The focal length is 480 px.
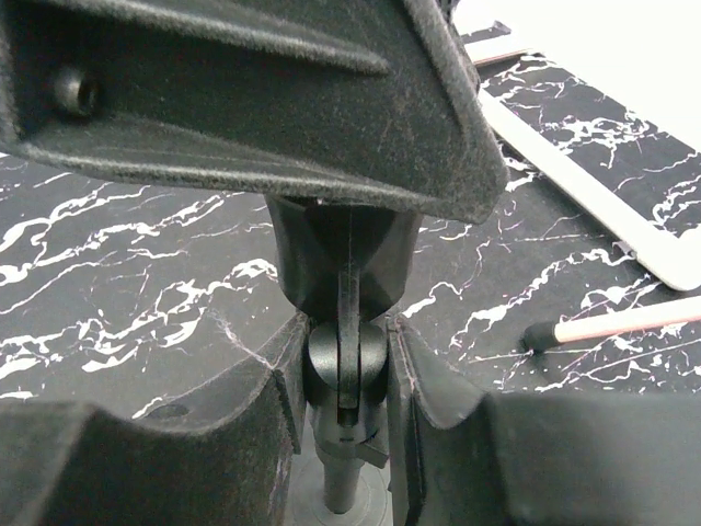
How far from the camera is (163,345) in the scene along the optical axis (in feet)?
1.117

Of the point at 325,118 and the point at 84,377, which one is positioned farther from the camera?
the point at 84,377

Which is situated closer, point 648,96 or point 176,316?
point 176,316

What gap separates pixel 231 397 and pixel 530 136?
470 millimetres

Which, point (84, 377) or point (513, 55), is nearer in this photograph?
point (84, 377)

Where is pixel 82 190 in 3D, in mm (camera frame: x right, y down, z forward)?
(-243, -66, 441)

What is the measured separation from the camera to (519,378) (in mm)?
330

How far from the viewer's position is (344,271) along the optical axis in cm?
10.8

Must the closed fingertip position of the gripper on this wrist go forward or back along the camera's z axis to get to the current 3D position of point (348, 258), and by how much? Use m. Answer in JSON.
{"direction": "back", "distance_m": 0.043}

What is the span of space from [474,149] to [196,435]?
6.4 centimetres

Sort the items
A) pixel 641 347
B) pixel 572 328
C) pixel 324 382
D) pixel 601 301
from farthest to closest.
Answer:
pixel 601 301, pixel 641 347, pixel 572 328, pixel 324 382

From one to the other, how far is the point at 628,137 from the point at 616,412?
1.957ft

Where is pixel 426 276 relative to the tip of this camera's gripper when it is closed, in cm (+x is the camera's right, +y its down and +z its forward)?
(6.3, -0.8, 23.7)

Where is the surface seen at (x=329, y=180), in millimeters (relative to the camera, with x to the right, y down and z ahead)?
(-4, -14, 83)

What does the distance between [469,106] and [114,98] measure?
0.058 m

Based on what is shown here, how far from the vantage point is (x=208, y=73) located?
7.6 centimetres

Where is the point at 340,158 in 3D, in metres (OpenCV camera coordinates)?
(-0.002, -0.018, 0.084)

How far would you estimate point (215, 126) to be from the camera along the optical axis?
81 millimetres

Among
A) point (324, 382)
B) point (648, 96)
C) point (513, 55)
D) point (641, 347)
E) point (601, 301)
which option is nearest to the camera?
point (324, 382)

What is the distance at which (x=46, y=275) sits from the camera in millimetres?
378

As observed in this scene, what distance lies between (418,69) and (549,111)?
0.549 meters

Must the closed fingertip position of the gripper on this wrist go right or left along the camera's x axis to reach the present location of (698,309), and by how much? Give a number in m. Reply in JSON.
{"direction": "right", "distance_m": 0.193}

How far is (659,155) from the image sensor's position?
505mm

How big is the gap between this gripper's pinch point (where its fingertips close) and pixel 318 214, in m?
0.059

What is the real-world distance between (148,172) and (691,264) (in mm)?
406

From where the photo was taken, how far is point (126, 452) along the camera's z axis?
0.035 metres

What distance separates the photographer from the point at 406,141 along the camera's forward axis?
8.2cm
